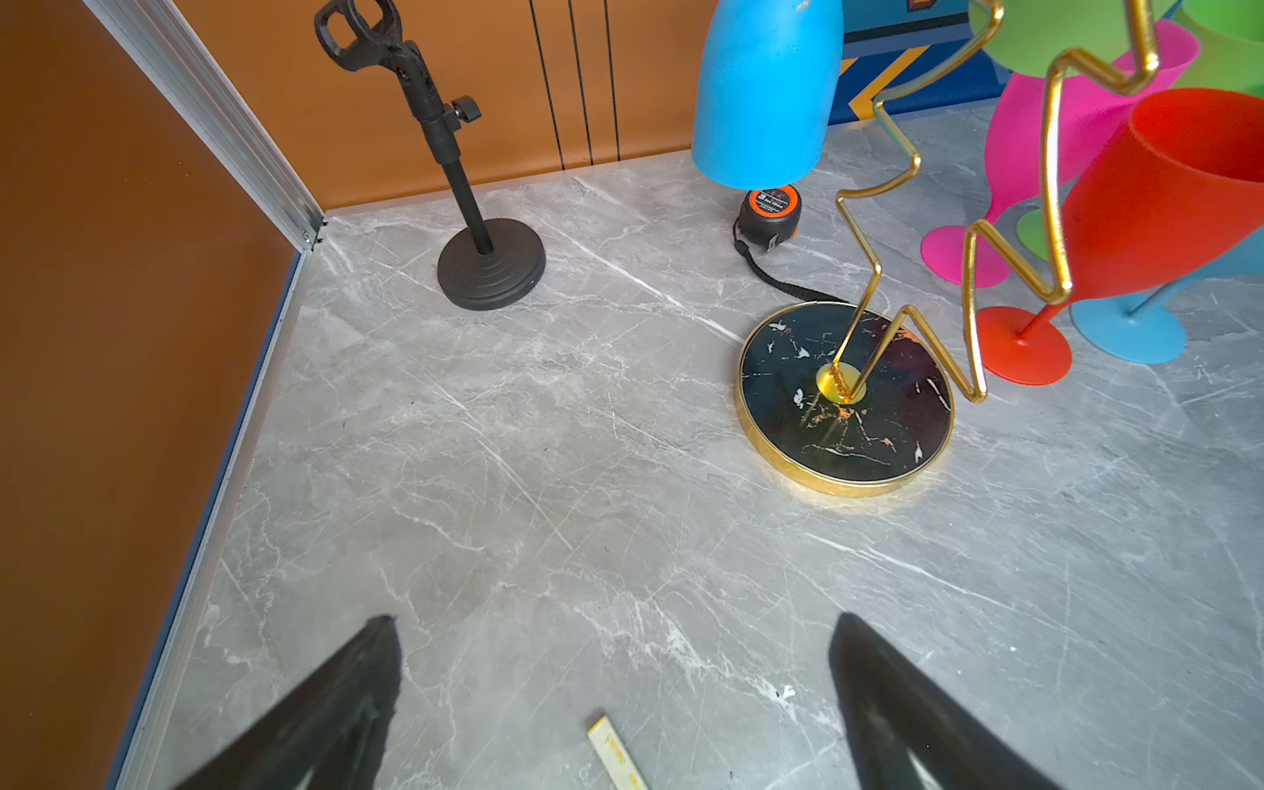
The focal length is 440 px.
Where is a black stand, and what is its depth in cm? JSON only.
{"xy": [494, 256], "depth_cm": 44.4}
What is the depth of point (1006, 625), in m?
0.27
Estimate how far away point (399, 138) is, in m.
0.52
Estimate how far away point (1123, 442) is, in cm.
31.8
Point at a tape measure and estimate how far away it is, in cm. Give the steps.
Pixel: (770, 207)
Edge pixels: (737, 223), (800, 214)
Size in pixels = √((800 − 737)² + (223 − 214)²) = 64 px
Actual size ≈ 5.7 cm
Distance = focal length × actual size / size in pixels = 440 × 5.7 / 64 = 39.2 cm
